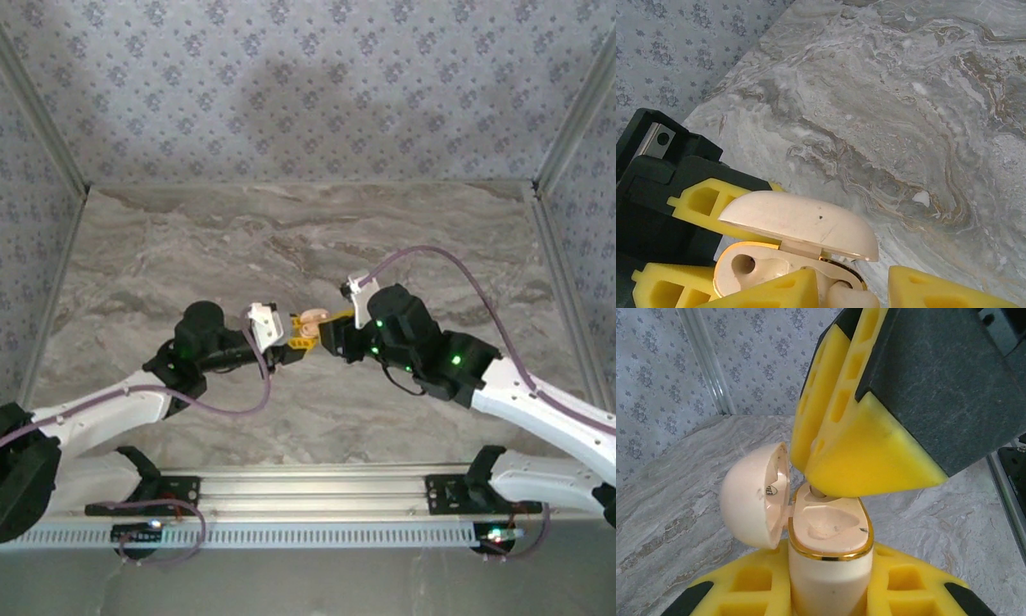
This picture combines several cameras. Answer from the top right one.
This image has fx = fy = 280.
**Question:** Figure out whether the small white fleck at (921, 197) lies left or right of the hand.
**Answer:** Easy: right.

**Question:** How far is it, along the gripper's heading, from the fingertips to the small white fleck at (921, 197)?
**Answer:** Approximately 8.8 in.

